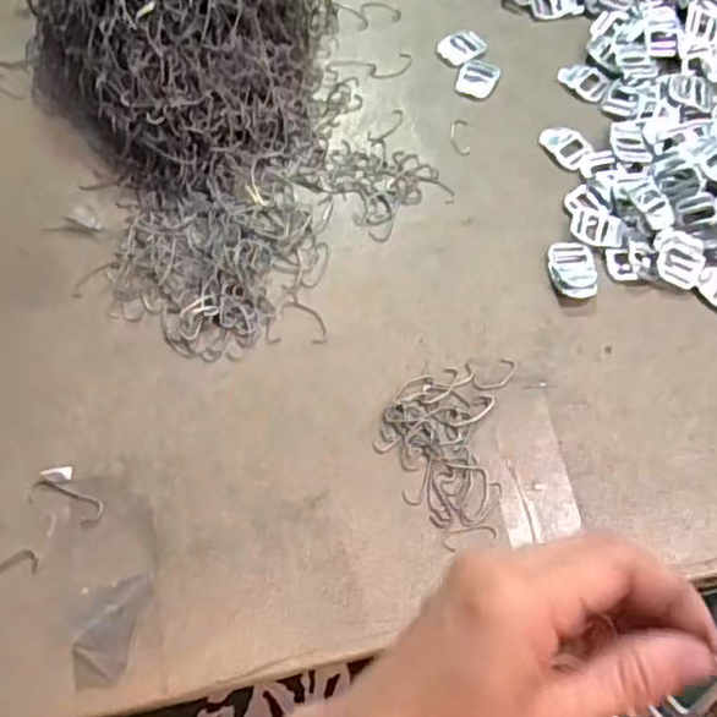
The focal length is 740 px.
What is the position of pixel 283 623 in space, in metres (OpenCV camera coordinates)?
(-0.042, 0.146, 0.408)

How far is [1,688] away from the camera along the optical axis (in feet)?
1.29

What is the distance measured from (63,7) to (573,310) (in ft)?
1.34

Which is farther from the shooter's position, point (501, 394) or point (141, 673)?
point (501, 394)

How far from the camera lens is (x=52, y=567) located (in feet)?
1.38

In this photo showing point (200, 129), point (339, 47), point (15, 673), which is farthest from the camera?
point (339, 47)

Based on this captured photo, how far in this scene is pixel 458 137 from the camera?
0.56m

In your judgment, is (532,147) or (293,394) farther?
(532,147)

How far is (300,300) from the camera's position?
0.50 m

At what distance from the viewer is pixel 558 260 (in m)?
0.51

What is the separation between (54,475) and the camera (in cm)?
43.8

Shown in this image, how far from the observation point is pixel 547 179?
54.1cm

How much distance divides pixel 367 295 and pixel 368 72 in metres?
0.20

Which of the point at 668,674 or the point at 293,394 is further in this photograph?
the point at 293,394

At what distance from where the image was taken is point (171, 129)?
515mm

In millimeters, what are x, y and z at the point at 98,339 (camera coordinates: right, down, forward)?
(-171, -12, 485)

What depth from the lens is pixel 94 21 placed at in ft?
1.66

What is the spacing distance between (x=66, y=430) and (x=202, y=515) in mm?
103

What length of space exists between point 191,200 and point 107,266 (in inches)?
2.97

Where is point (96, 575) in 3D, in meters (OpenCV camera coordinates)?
(-0.149, 0.123, 0.419)

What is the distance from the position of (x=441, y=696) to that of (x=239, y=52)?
464 mm

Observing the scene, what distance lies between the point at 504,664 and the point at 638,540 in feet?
0.81

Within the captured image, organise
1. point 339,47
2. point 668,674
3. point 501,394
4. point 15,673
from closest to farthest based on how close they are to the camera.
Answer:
point 668,674 < point 15,673 < point 501,394 < point 339,47
